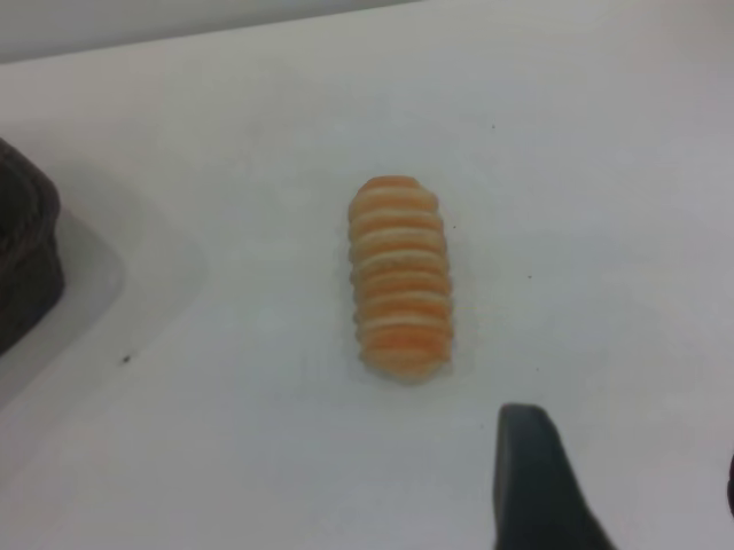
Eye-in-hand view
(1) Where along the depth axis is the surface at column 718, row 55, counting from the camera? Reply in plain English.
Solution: The camera is separated from the surface at column 718, row 55 by 54.1 cm.
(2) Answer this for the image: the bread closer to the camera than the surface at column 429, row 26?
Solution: yes
